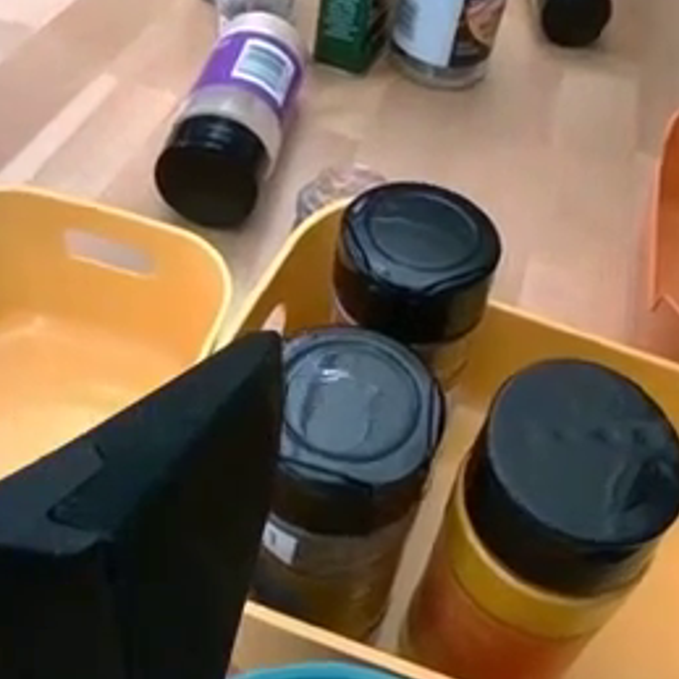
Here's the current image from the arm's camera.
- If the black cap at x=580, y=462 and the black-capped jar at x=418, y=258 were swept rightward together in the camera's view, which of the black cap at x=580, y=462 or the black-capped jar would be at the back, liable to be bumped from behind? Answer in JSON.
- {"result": "the black-capped jar"}
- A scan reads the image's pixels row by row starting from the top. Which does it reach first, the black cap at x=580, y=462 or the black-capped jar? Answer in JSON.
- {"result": "the black-capped jar"}
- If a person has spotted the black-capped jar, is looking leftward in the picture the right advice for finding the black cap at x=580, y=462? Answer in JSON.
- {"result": "no"}
